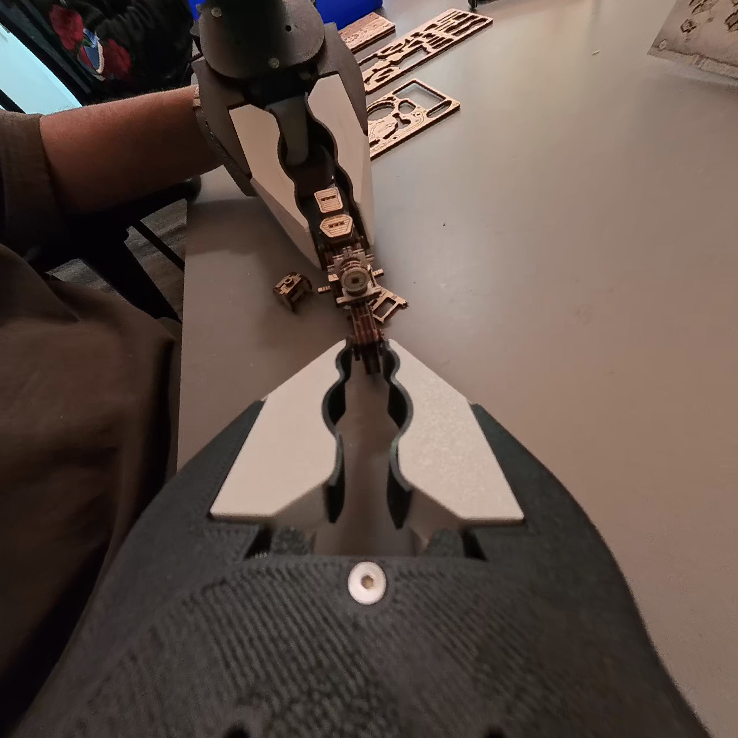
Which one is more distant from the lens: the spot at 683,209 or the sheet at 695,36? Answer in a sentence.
Comparing the sheet at 695,36 and the spot at 683,209, the more distant object is the sheet at 695,36.
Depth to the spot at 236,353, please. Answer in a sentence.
The spot at 236,353 has a depth from the camera of 22.9 cm.
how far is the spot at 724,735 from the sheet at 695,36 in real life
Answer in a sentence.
The spot at 724,735 lies at a distance from the sheet at 695,36 of about 39.1 cm.
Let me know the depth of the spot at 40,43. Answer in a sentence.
The image puts the spot at 40,43 at a depth of 82.1 cm.
